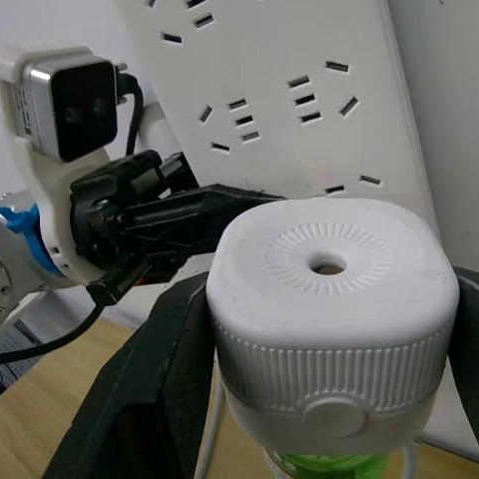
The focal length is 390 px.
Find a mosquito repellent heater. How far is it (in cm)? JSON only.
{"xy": [328, 300], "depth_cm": 7.9}
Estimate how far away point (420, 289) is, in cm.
7.9
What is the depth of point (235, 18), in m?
0.130
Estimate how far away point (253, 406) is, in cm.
8.3
